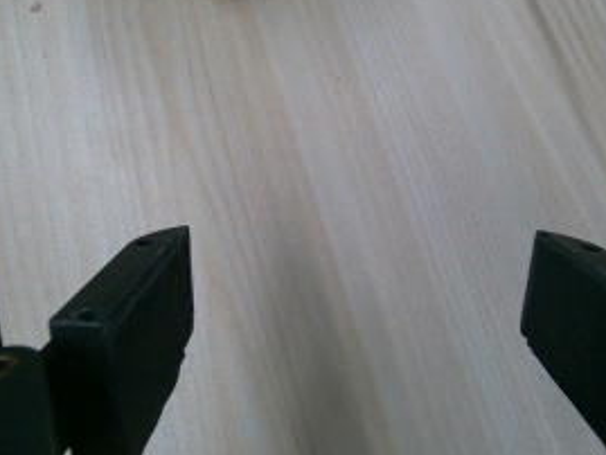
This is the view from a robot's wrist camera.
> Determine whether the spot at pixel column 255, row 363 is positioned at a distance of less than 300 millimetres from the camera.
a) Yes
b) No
a
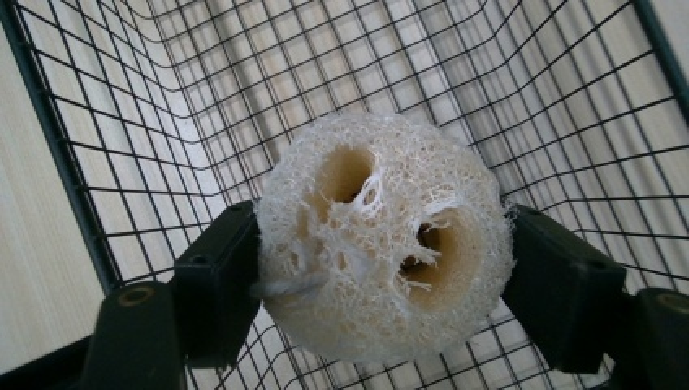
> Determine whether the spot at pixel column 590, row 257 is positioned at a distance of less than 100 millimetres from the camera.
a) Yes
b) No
a
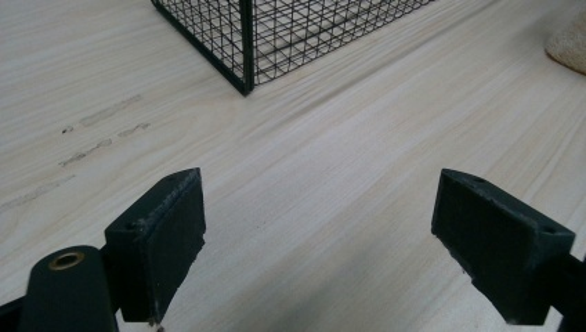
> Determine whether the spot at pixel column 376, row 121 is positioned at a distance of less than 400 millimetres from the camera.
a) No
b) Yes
b
